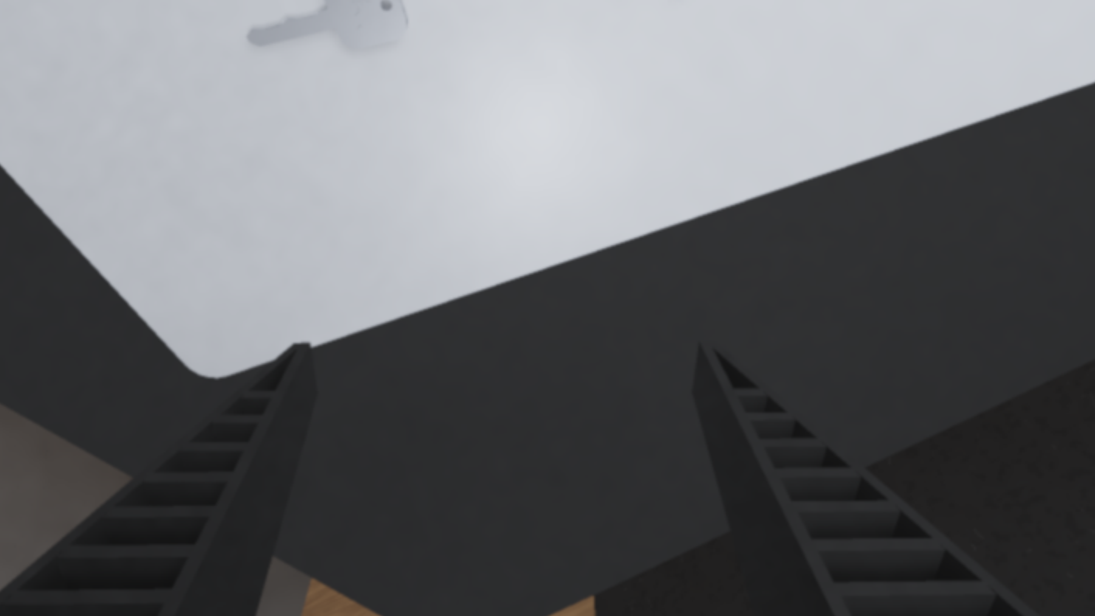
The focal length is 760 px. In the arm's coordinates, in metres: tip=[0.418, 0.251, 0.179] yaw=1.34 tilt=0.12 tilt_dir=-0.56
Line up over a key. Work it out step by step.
Key: pixel (348, 13)
Going straight down, the gripper lands at: (518, 141)
Offset right in the image ≈ -0.060 m
Offset up in the image ≈ 0.050 m
Image right, in the arm's axes = (cos(yaw), sin(yaw)) = (cos(1.34), sin(1.34)) = (0.229, 0.973)
Image up, in the arm's axes = (-sin(yaw), cos(yaw)) = (-0.973, 0.229)
Move = offset right × image right + offset up × image up = -0.060 × (0.229, 0.973) + 0.050 × (-0.973, 0.229) = (-0.062, -0.047) m
Target = tip + move = (0.418, 0.251) + (-0.062, -0.047) = (0.356, 0.204) m
Distance to move = √((-0.062)² + (-0.047)²) = 0.078 m
Lined up to begin with (within 0.02 m)? 0.078 ≥ 0.02, so no
